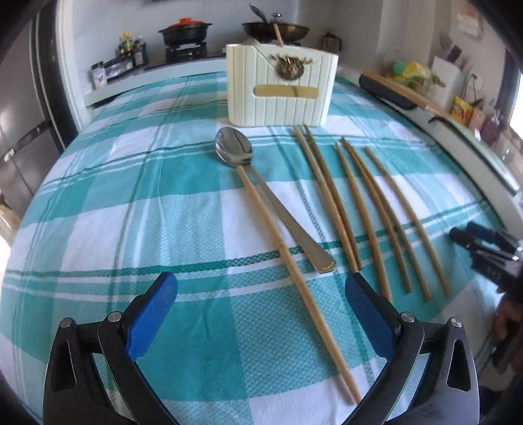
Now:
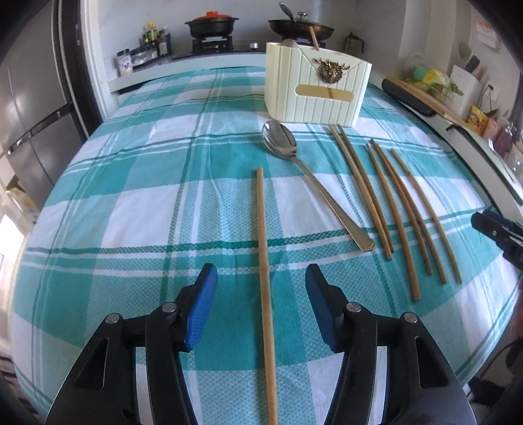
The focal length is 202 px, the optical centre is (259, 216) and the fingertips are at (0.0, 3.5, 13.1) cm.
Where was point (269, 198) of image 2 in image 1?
[214, 214]
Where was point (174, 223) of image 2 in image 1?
[119, 246]
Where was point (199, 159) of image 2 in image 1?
[150, 175]
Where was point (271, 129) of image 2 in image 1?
[224, 136]
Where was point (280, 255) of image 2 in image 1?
[220, 280]
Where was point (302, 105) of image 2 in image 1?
[262, 107]
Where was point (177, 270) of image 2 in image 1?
[119, 295]
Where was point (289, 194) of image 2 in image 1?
[237, 208]
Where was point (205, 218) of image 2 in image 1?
[147, 240]
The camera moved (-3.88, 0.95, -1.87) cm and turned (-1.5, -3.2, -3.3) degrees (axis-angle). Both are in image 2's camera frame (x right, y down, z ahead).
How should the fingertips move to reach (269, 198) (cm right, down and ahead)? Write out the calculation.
In image 1: (214, 214)
Lens distortion: small
Corrected for the turn = (214, 214) rotated by (1.5, 3.2, 3.3) degrees = (226, 207)
Parallax in x = 226 - 269 = -43 px
Pixels from centre = 226 - 259 = -33 px
Depth = (focal length * move right - pixels from centre * move ahead) / parallax = (202 * (-3.88) - (-33) * (-1.87)) / (-43) = (-783.76 - 61.71) / (-43) = -845.47 / (-43) = 19.7 cm
Right of the camera = (x - centre x) * depth / focal length = (269 - 259) * 19.7 / 202 = 1.0 cm
Down from the camera = (y - centre y) * depth / focal length = (198 - 216) * 19.7 / 202 = -1.8 cm
From the fingertips = (right, down, depth) - fingertips = (1.0, -1.8, 19.7) - (0.0, 3.5, 13.1) = (1.0, -5.3, 6.6) cm
Is that point where the fingertips would close? no
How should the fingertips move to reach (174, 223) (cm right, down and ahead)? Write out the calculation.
In image 1: (119, 246)
Lens distortion: too large to triangulate
Depth ~ 17.2 cm
Right of the camera ~ -7.8 cm
Down from the camera ~ 0.7 cm
From the fingertips = (right, down, depth) - fingertips = (-7.8, 0.7, 17.2) - (0.0, 3.5, 13.1) = (-7.8, -2.8, 4.1) cm
Is that point where the fingertips would close? no
